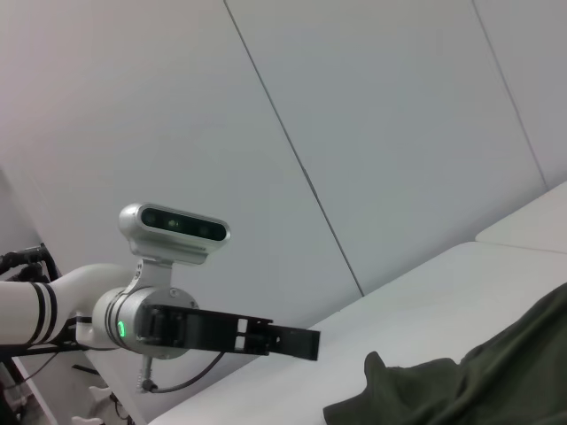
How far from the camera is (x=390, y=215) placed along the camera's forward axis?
0.912 meters

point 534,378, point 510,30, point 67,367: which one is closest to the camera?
point 534,378

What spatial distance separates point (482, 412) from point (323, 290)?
0.471 meters

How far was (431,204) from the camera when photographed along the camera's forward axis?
927mm

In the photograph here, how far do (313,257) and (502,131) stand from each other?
402mm

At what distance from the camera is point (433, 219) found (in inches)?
36.61

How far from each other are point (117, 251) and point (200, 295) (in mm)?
143

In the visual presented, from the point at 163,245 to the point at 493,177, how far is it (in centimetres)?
67.3

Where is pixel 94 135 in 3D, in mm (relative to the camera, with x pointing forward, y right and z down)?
(794, -285, -117)

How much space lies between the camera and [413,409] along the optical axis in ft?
1.620

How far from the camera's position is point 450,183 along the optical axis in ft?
3.059

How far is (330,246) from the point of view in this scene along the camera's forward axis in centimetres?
89.3

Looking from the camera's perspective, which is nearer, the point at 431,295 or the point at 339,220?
the point at 431,295

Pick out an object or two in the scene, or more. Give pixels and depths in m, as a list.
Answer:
- shirt (478, 380): 0.482 m

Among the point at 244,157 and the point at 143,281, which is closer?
the point at 143,281

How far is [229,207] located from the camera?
848 mm

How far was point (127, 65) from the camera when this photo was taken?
795mm

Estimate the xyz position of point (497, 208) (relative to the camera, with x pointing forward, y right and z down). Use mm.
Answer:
(953, 368, -13)
